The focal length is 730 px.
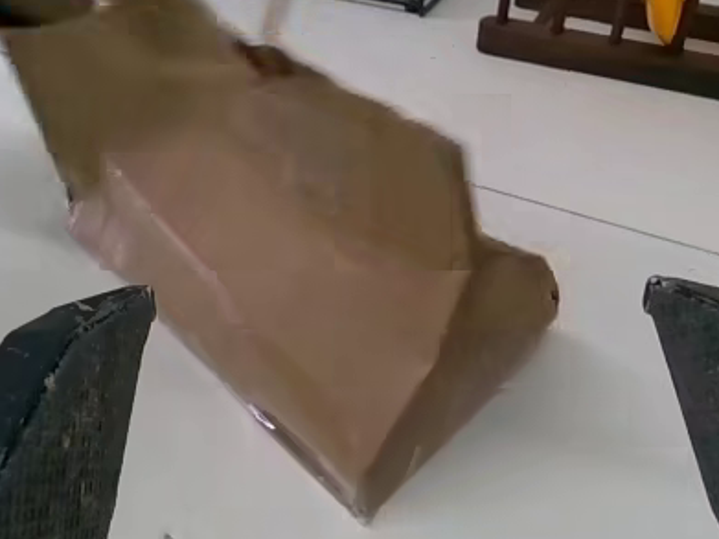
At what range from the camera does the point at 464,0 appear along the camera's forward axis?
0.558 meters

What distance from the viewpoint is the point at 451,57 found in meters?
0.472

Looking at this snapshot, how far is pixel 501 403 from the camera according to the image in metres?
0.253

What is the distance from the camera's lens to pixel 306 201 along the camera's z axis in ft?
0.748

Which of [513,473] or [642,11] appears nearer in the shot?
[513,473]

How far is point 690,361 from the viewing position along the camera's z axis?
95 millimetres

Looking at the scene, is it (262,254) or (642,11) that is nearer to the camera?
(262,254)

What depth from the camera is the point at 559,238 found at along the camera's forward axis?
0.328 m

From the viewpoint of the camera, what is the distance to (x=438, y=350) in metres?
0.207

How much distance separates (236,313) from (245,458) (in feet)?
0.158

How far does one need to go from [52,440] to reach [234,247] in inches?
6.53

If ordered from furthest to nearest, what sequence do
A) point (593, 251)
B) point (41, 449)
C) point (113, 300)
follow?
point (593, 251)
point (113, 300)
point (41, 449)

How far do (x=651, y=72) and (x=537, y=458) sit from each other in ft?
0.977

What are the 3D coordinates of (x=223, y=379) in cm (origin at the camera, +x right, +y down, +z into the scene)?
(-4.8, 3.9, 25.5)

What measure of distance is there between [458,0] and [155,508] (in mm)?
461

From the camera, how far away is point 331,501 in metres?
0.226

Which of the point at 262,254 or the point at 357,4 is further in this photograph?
the point at 357,4

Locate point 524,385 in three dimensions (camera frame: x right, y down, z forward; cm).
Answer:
(5.7, 4.0, 25.8)

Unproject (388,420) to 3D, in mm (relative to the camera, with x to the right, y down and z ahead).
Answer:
(8, 42, 205)

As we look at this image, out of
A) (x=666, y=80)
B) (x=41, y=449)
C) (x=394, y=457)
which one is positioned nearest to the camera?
(x=41, y=449)

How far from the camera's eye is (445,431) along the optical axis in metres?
0.233

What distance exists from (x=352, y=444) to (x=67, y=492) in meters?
0.139
